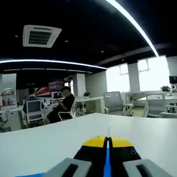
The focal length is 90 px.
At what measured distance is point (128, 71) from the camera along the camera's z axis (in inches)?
178.88

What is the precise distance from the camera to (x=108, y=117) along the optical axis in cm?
84.1

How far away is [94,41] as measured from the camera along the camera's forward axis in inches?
106.94

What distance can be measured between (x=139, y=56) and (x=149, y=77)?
1.210 metres

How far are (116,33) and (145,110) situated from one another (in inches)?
89.65

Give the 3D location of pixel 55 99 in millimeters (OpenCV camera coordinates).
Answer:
(-1196, 345, 3081)

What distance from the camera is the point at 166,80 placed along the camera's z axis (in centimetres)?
311.1

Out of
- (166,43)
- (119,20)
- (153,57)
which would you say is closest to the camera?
(119,20)

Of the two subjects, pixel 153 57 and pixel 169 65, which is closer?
pixel 169 65

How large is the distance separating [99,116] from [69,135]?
477 mm

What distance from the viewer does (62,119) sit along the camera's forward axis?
2.009 metres

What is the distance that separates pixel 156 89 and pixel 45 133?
15.041 ft

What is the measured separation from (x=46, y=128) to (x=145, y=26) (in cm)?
301.0

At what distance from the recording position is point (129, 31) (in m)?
2.103

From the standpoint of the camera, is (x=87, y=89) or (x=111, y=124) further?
(x=87, y=89)

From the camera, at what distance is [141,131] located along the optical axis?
16.87 inches

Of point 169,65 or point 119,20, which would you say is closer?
point 119,20

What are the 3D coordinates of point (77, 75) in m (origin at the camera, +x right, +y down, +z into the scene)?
(-0.748, -0.845, 5.913)

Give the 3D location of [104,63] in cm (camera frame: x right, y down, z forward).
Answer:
(84.4, -134.9, 469.5)

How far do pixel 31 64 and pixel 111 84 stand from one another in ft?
15.002

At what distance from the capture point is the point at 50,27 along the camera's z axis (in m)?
1.531

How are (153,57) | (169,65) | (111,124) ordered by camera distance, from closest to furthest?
(111,124)
(169,65)
(153,57)

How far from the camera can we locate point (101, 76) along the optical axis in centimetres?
570.3
